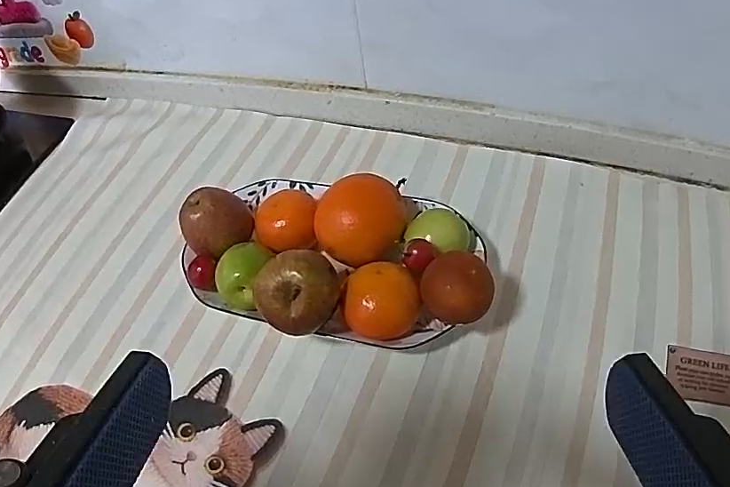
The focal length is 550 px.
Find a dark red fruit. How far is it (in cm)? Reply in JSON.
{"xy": [457, 286], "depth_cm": 38.7}
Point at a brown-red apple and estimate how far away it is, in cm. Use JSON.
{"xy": [297, 291], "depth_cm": 38.6}
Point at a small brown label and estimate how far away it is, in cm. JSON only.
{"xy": [703, 375], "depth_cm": 38.2}
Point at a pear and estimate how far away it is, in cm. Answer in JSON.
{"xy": [215, 219], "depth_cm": 45.7}
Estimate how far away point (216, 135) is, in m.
0.653
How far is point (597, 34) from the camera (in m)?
0.469
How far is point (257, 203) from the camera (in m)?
0.539
